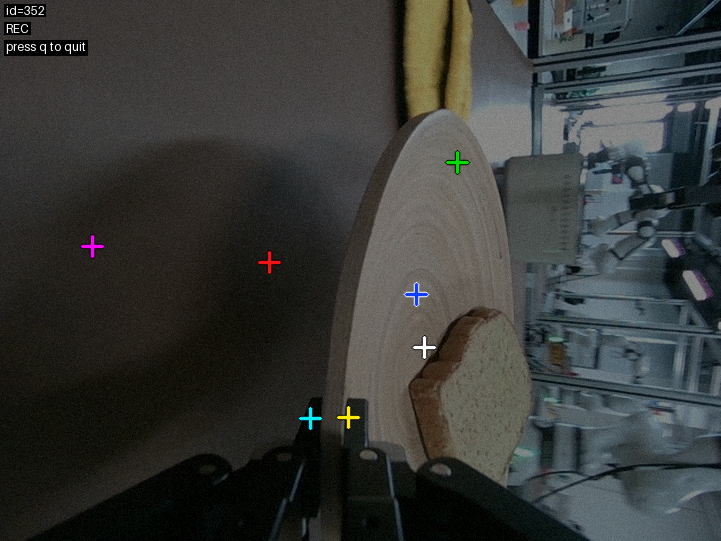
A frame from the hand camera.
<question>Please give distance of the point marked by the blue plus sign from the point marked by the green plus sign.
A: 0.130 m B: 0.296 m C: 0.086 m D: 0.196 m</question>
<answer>C: 0.086 m</answer>
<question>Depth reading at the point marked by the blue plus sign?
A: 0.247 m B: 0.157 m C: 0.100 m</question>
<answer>A: 0.247 m</answer>
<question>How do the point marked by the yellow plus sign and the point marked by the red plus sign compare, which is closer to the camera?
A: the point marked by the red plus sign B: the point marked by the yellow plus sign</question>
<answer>B: the point marked by the yellow plus sign</answer>
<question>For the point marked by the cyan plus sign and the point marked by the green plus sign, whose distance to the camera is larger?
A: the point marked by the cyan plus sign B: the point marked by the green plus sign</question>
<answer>B: the point marked by the green plus sign</answer>
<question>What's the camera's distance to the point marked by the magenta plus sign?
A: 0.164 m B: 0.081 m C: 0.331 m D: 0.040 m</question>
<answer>A: 0.164 m</answer>
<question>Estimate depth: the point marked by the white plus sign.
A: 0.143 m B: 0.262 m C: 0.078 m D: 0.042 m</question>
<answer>B: 0.262 m</answer>
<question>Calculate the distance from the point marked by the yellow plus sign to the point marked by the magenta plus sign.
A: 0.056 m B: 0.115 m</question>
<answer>B: 0.115 m</answer>
